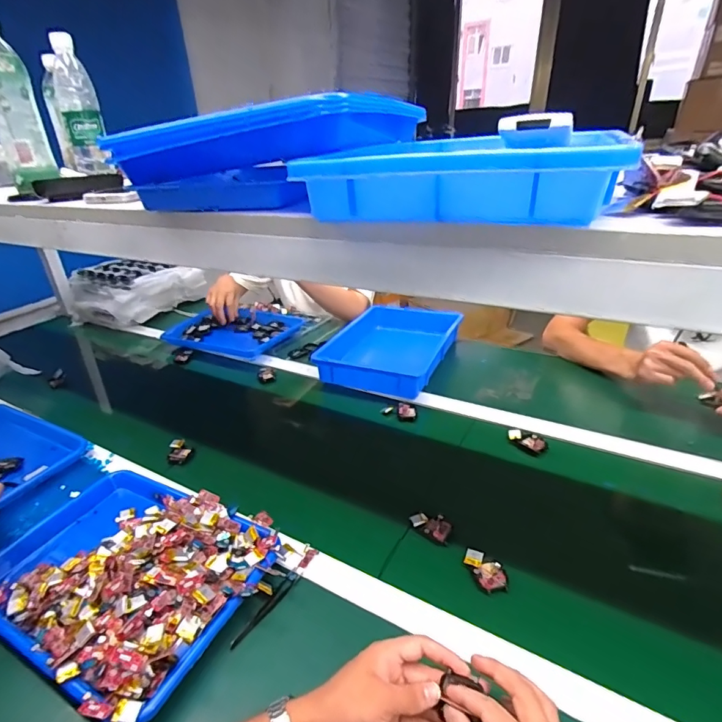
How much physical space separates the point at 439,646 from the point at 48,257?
1350 millimetres

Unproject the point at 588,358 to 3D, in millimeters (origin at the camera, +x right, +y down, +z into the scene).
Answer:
(453, -2, 942)

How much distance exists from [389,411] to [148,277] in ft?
2.753

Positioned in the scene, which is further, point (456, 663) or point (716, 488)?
point (716, 488)

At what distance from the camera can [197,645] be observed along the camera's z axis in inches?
17.09

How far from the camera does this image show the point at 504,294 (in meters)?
0.334

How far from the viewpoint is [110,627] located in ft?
1.390

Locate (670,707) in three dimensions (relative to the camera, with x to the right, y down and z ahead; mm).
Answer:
(294, 331, 428)

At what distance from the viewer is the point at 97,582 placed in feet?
1.557

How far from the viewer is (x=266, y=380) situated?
976mm

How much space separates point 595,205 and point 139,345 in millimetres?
1263

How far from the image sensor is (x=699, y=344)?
39.67 inches

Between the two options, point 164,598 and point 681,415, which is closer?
point 164,598

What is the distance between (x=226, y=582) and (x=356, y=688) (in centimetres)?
20.2

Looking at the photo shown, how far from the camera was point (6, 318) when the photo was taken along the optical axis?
1.765 meters

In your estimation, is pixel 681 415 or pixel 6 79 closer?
pixel 6 79

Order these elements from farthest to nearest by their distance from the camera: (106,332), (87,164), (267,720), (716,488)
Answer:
(106,332)
(87,164)
(716,488)
(267,720)

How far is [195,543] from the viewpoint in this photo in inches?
20.54

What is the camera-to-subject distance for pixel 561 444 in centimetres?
73.7

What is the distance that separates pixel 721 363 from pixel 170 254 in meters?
1.076

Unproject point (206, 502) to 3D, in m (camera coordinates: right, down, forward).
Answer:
(-0.211, 0.192, 0.591)

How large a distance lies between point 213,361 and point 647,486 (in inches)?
36.02

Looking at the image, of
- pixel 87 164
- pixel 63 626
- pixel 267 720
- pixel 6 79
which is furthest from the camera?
pixel 87 164
